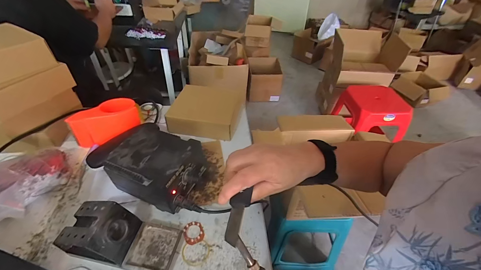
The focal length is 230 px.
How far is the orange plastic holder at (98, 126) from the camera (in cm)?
53.8
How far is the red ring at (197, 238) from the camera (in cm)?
38.8
